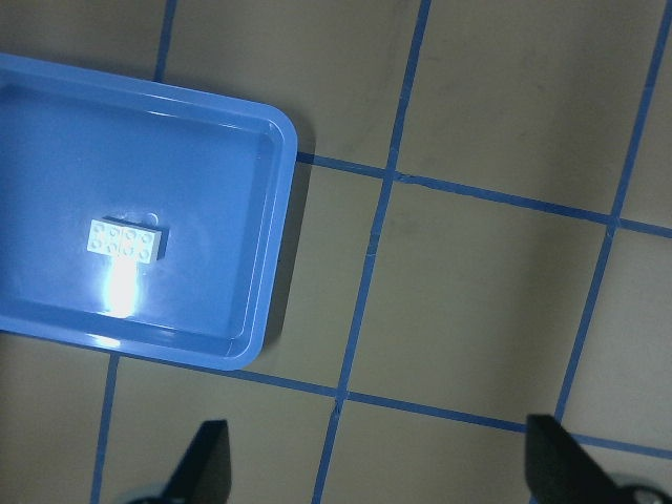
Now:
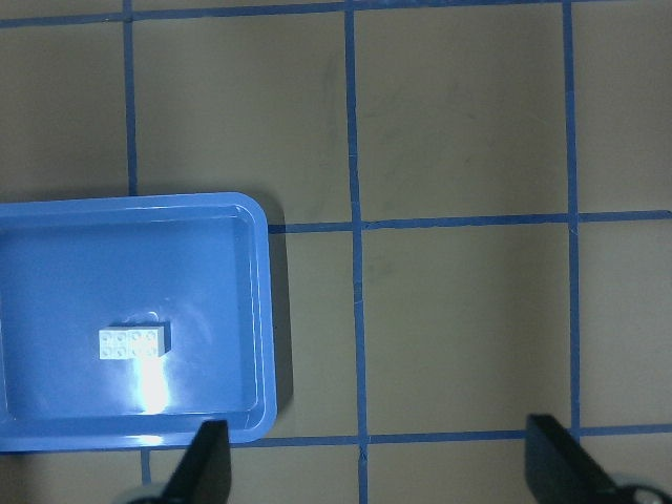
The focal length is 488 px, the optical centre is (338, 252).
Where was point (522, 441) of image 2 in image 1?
[498, 431]
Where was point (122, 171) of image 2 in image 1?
[151, 53]
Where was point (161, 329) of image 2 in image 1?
[158, 234]
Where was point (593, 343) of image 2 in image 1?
[596, 353]
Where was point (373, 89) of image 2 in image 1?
[444, 31]
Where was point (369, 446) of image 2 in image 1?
[345, 402]
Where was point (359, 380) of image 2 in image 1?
[352, 334]
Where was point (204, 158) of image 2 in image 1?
[244, 60]
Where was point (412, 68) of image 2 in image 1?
[491, 18]
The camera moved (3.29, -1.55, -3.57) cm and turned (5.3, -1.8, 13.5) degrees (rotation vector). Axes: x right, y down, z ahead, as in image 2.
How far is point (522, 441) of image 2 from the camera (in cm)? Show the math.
Same point in image 1: (498, 431)
Lens distortion: small
Corrected for the turn = (498, 431) rotated by (-5.3, 1.8, -13.5) degrees = (566, 439)
Disparity in x = 566 − 522 = 44 px
Pixels from centre = 566 − 338 = 228 px
Depth = (focal length × move right − pixels from centre × move ahead) ÷ disparity = (488 × 3.29 − 228 × (-3.57)) ÷ 44 = (1605.52 − (-813.96)) ÷ 44 = 2419.48 ÷ 44 = 55.0 cm
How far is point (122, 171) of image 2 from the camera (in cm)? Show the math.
Same point in image 1: (151, 53)
Lens distortion: small
Corrected for the turn = (151, 53) rotated by (-5.3, 1.8, -13.5) degrees = (139, 150)
Disparity in y = 150 − 171 = -21 px
Pixels from centre = 150 − 252 = -102 px
Depth = (focal length × move down − pixels from centre × move ahead) ÷ disparity = (488 × (-1.55) − (-102) × (-3.57)) ÷ (-21) = (-756.4 − 364.14) ÷ (-21) = -1120.54 ÷ (-21) = 53.4 cm
